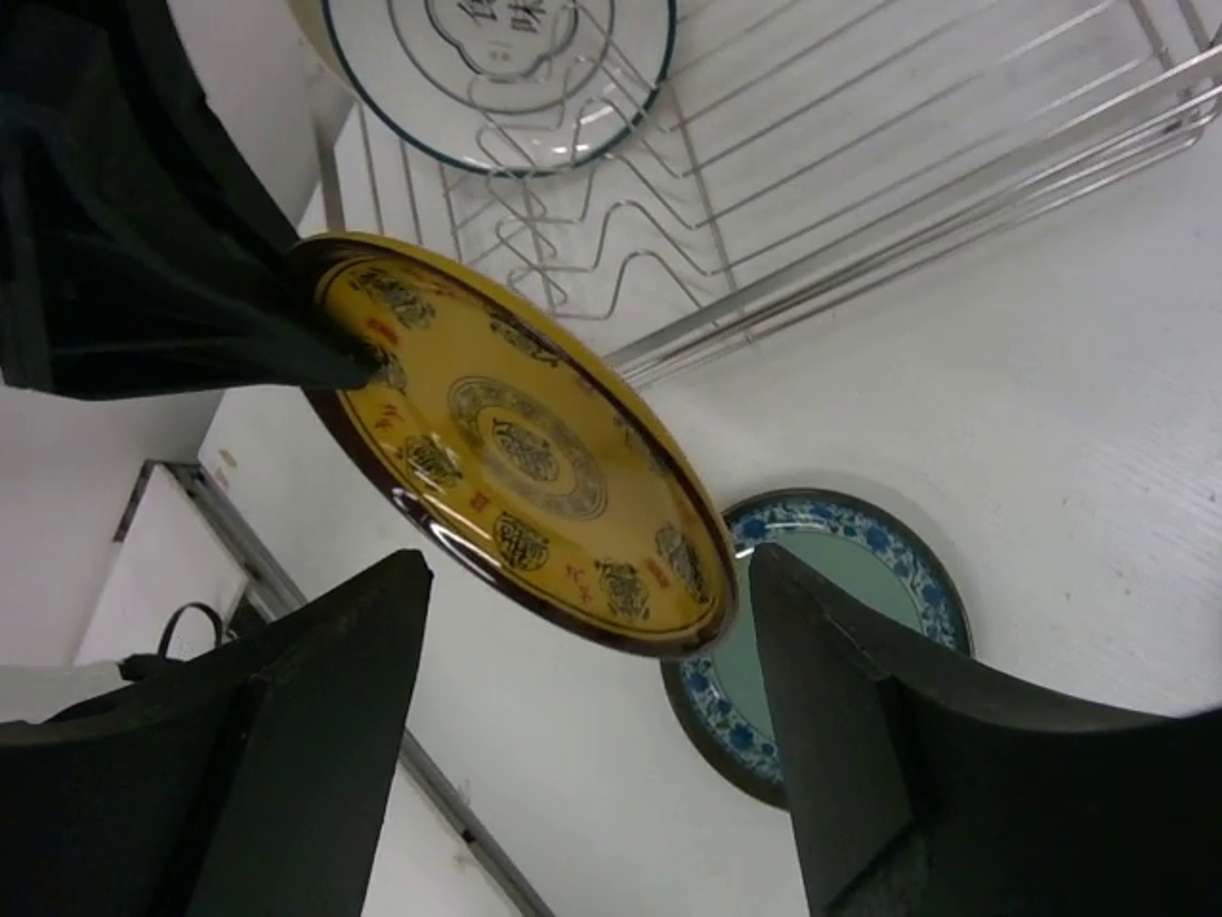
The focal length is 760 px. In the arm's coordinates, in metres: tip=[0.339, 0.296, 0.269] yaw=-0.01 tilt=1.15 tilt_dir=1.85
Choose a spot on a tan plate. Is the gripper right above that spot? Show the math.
Tan plate: pixel (489, 428)
Going straight down, the gripper lands at: (695, 571)
Gap right in the image ≈ -0.061 m
Gap up in the image ≈ 0.043 m
Image right, in the arm's axes = (cos(yaw), sin(yaw)) = (cos(-0.01), sin(-0.01)) = (1.000, -0.010)
Image up, in the arm's axes = (-sin(yaw), cos(yaw)) = (0.010, 1.000)
Move = gap right * image right + gap up * image up = -0.061 * (1.000, -0.010) + 0.043 * (0.010, 1.000) = (-0.061, 0.044) m
Goal = tip + move = (0.339, 0.296) + (-0.061, 0.044) = (0.278, 0.340) m
Distance to move = sqrt((-0.061)^2 + 0.044^2) = 0.075 m
Lined up (within 0.02 m)? 0.075 >= 0.02, so no
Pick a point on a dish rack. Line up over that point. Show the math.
Dish rack: pixel (825, 148)
Going straight down, the gripper lands at: (695, 571)
Gap right in the image ≈ -0.007 m (measured parallel to the ground, though from here the point appears right of the landing spot)
Gap up in the image ≈ 0.222 m
Image right, in the arm's axes = (cos(yaw), sin(yaw)) = (cos(-0.01), sin(-0.01)) = (1.000, -0.010)
Image up, in the arm's axes = (-sin(yaw), cos(yaw)) = (0.010, 1.000)
Move = gap right * image right + gap up * image up = -0.007 * (1.000, -0.010) + 0.222 * (0.010, 1.000) = (-0.005, 0.222) m
Goal = tip + move = (0.339, 0.296) + (-0.005, 0.222) = (0.334, 0.518) m
Distance to move = sqrt((-0.005)^2 + 0.222^2) = 0.222 m
Lined up to begin with (within 0.02 m)? 0.222 >= 0.02, so no
